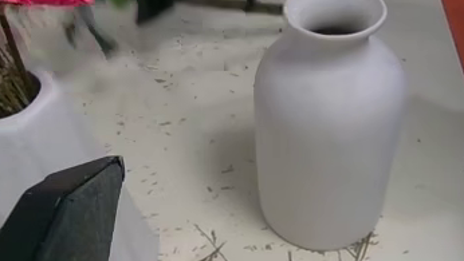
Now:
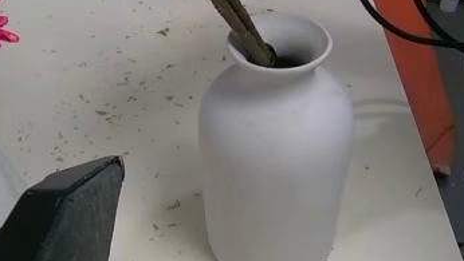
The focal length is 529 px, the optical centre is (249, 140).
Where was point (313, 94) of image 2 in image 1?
[366, 62]
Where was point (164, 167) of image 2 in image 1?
[219, 134]
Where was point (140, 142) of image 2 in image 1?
[195, 108]
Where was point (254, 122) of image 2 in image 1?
[308, 87]
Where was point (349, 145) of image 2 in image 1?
[401, 113]
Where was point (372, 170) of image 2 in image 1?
[424, 143]
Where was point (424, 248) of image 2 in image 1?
out of view
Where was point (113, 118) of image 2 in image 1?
[172, 86]
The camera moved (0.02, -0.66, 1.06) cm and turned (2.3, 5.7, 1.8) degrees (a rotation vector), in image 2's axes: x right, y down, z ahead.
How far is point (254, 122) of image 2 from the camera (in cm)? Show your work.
In image 1: (308, 87)
Lens distortion: small
Corrected for the turn = (308, 87) rotated by (-2.3, -5.7, -1.8) degrees = (254, 108)
Disparity in y = 108 - 122 = -14 px
Pixels from centre = 108 - 140 = -32 px
Depth = (focal length * move down - pixels from centre * move ahead) / disparity = (529 * (-0.66) - (-32) * 1.06) / (-14) = (-349.14 - (-33.92)) / (-14) = -315.22 / (-14) = 22.5 cm
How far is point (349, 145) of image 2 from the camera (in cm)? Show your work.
In image 1: (401, 113)
Lens distortion: small
Corrected for the turn = (401, 113) rotated by (-2.3, -5.7, -1.8) degrees = (345, 131)
Disparity in y = 131 - 145 = -14 px
Pixels from centre = 131 - 140 = -9 px
Depth = (focal length * move down - pixels from centre * move ahead) / disparity = (529 * (-0.66) - (-9) * 1.06) / (-14) = (-349.14 - (-9.54)) / (-14) = -339.6 / (-14) = 24.3 cm
